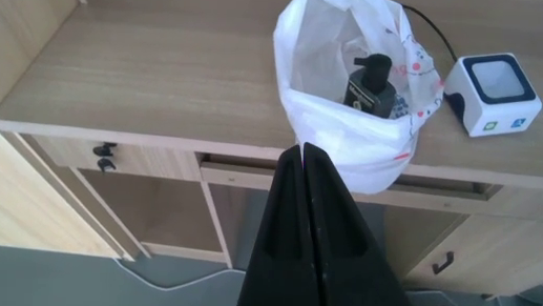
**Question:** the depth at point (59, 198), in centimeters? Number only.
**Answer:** 76.7

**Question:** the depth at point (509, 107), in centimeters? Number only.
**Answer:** 51.3

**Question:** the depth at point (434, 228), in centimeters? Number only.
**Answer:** 78.2

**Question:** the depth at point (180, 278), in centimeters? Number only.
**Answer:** 111.7

